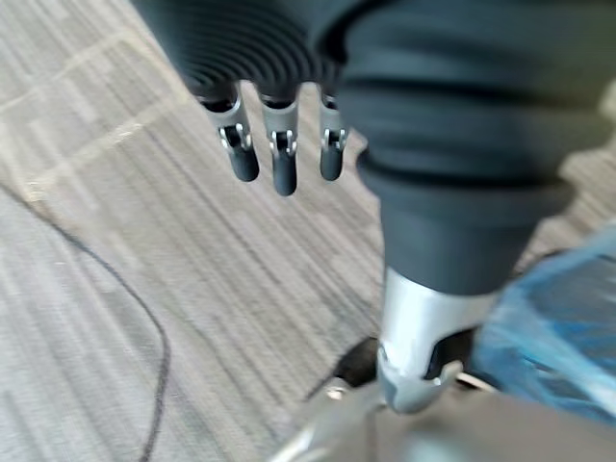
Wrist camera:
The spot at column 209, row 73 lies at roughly 7.8 cm from the camera.
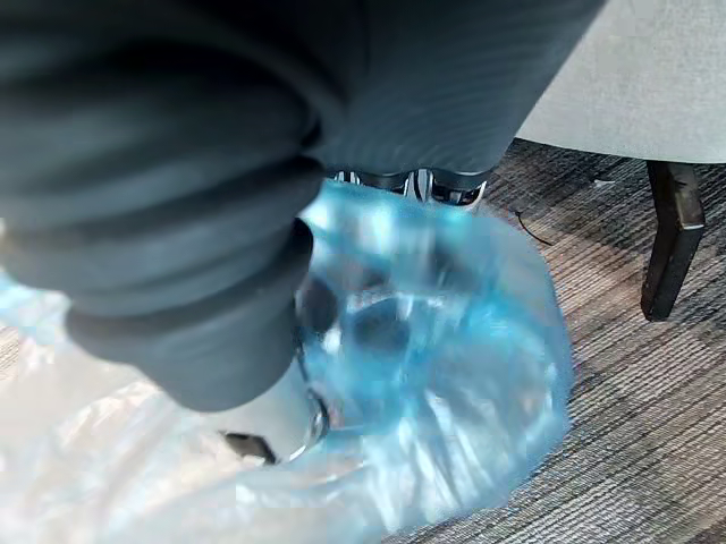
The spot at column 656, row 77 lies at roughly 17.5 cm from the camera.
